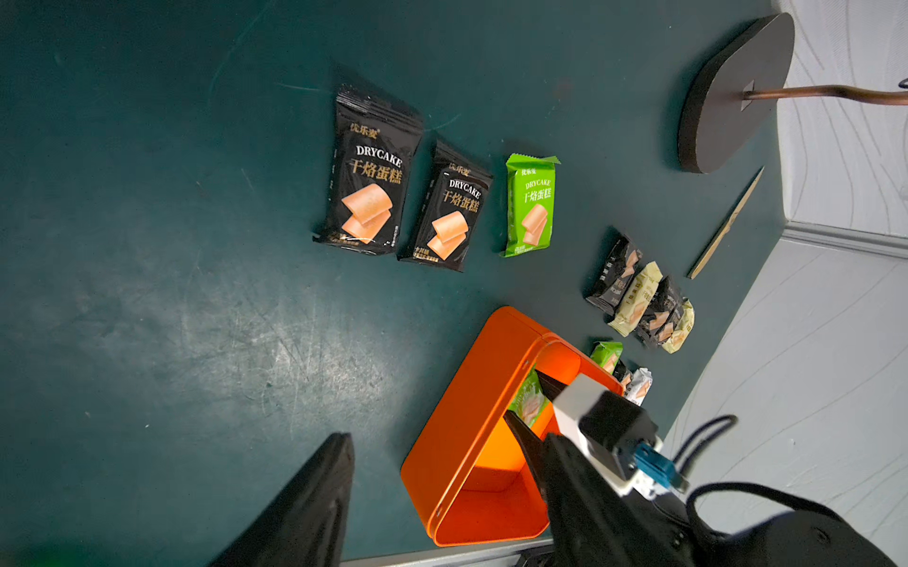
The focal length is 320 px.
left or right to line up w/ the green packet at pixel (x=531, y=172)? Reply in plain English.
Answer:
Right, as far as I can tell.
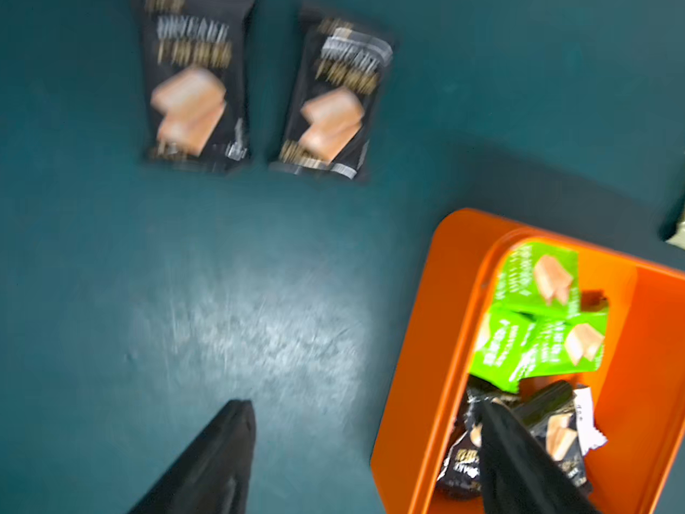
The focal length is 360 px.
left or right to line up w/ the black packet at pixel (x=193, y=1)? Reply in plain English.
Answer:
Left, as far as I can tell.
